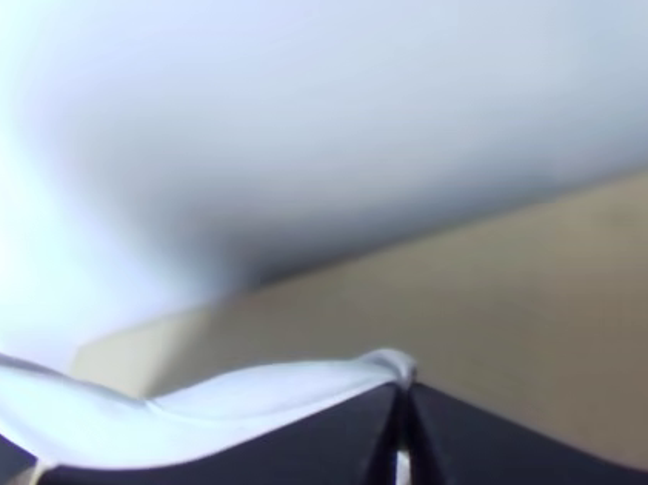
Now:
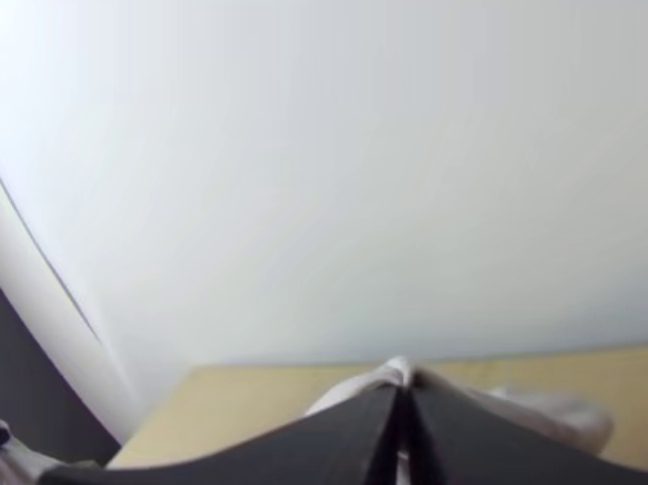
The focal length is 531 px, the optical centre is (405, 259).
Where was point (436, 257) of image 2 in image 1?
[253, 182]
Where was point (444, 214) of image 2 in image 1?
[246, 138]
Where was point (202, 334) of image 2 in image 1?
[72, 317]
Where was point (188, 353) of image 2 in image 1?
[68, 338]
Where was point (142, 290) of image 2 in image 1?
[5, 292]
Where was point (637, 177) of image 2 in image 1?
[438, 52]
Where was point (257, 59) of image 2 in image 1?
[25, 37]
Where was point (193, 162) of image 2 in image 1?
[2, 157]
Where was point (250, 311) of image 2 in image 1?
[104, 282]
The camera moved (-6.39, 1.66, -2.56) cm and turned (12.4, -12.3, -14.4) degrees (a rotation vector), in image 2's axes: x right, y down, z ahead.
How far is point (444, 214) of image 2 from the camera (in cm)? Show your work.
In image 1: (246, 138)
Lens distortion: too large to triangulate
Depth by eye ≈ 53.7 cm
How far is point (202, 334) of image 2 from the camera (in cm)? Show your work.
In image 1: (72, 317)
Lens distortion: too large to triangulate
Depth by eye ≈ 84.3 cm
